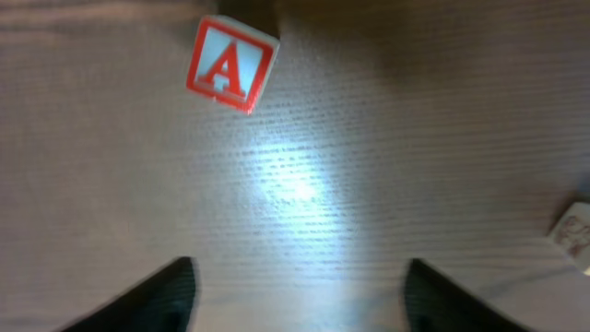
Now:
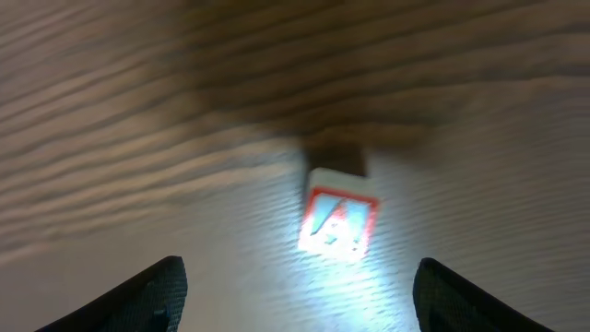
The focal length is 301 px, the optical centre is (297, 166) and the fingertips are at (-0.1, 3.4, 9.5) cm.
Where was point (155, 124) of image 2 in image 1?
out of view
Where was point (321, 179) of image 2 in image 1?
[217, 17]
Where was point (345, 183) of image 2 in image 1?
[242, 27]
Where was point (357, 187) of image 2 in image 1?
[254, 33]
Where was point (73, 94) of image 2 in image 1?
out of view
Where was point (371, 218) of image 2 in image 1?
[264, 66]
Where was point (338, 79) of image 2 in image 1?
out of view
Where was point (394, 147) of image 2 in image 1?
[309, 8]
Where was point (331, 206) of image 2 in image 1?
[222, 46]
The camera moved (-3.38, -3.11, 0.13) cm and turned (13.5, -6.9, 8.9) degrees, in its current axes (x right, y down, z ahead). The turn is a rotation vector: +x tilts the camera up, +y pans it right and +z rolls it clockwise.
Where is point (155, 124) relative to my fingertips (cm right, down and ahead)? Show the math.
Match in image 1: out of view, so can't triangulate
Depth ≈ 15.5 cm
Right of the camera = (x - centre x) * depth / focal length = (155 - 297) * 15.5 / 301 = -7.3 cm
Down from the camera = (y - centre y) * depth / focal length = (124 - 166) * 15.5 / 301 = -2.2 cm
Offset = (right, down, depth) - fingertips = (-7.3, -2.2, 15.5) - (-0.1, 3.4, 9.5) = (-7.2, -5.6, 6.0) cm
If I closed now, would that point be between the fingertips? no
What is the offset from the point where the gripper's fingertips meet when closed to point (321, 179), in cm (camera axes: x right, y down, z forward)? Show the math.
Match in image 1: (217, 17)
Lens distortion: small
With the camera's turn undone = (217, 17) rotated by (-13.5, 6.9, -8.9) degrees = (245, 110)
Shift in x = 245 - 321 = -76 px
Pixels from centre = 245 - 297 = -52 px
Depth = (focal length * move right - pixels from centre * move ahead) / shift = (301 * (-3.38) - (-52) * 0.13) / (-76) = (-1017.38 - (-6.76)) / (-76) = -1010.62 / (-76) = 13.3 cm
Right of the camera = (x - centre x) * depth / focal length = (321 - 297) * 13.3 / 301 = 1.1 cm
Down from the camera = (y - centre y) * depth / focal length = (179 - 166) * 13.3 / 301 = 0.6 cm
Offset = (right, down, depth) - fingertips = (1.1, 0.6, 13.3) - (-0.1, 3.4, 9.5) = (1.2, -2.8, 3.8) cm
If I closed now, would that point be between the fingertips? no
